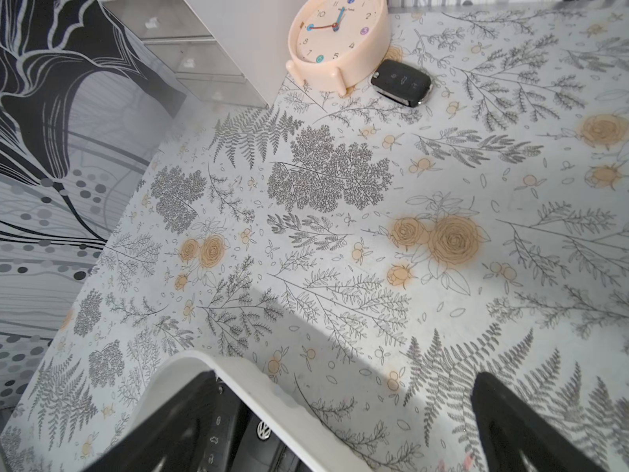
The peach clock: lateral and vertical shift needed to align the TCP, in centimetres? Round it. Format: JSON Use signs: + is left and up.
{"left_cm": 1, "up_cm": 14}
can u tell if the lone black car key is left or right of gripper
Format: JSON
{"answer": "right"}
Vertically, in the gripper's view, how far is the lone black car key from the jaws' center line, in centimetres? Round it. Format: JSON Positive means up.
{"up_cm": 10}
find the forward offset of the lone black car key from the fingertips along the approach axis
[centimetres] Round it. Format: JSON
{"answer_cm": 25}
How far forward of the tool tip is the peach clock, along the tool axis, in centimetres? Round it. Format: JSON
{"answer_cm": 31}
